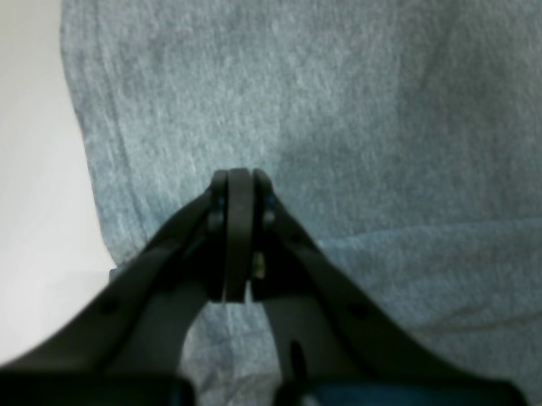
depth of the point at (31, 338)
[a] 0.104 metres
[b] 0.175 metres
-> [b] 0.175 metres
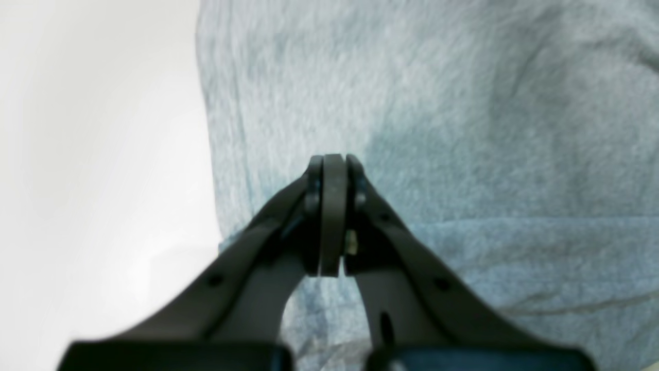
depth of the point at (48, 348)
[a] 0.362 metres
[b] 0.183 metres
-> [b] 0.183 metres
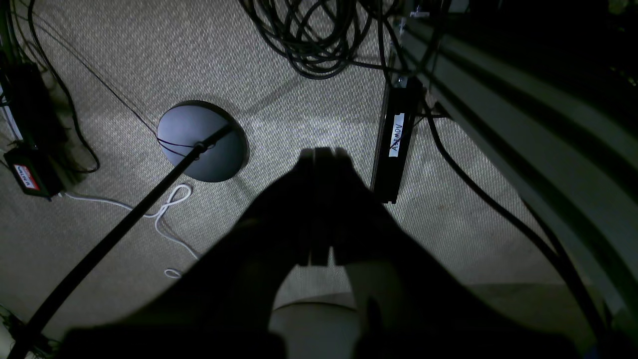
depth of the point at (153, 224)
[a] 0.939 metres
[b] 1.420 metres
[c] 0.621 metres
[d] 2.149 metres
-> [a] 0.939 metres
